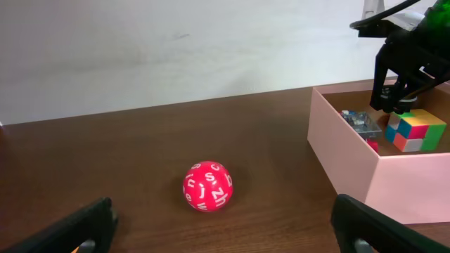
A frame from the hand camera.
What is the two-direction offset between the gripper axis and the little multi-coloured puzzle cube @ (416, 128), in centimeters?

Shift 28.8 cm right and 8.0 cm down.

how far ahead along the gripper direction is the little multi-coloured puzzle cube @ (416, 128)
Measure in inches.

9.2 in or so.

